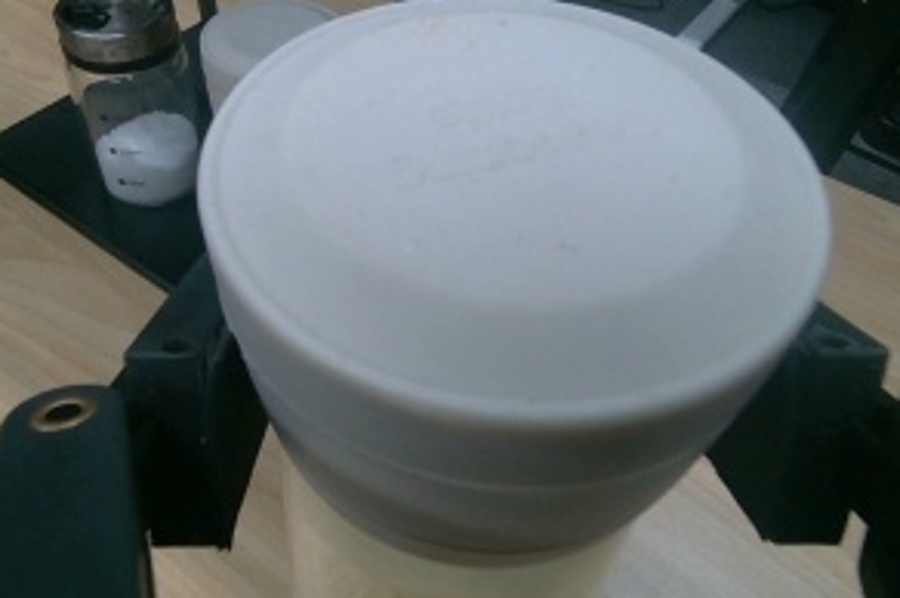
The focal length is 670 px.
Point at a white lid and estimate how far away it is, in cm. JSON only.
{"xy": [516, 220], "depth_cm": 6.1}
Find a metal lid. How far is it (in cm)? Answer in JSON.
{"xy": [115, 16], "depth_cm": 31.3}
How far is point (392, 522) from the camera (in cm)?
6.8
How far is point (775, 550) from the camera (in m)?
0.276
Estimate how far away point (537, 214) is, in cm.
6.2
